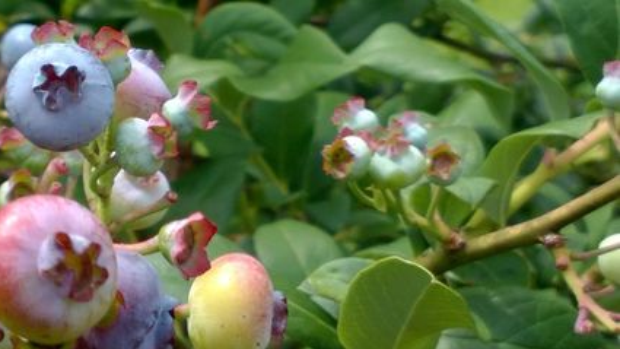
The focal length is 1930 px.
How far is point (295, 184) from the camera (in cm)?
36.2
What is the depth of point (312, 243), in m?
0.305
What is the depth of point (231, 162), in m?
0.352
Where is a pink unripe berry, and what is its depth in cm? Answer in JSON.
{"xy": [231, 311], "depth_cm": 20.6}
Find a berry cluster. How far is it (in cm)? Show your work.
Location: (387, 149)
Edges: (336, 137), (458, 167)
Size in pixels = √((458 - 336)² + (167 - 137)²) = 126 px
Real size ≈ 1.6 cm
Distance = focal length · real size / size in pixels = 1930 · 1.6 / 126 = 24.5 cm
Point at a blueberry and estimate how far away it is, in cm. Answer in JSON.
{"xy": [129, 326], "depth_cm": 20.0}
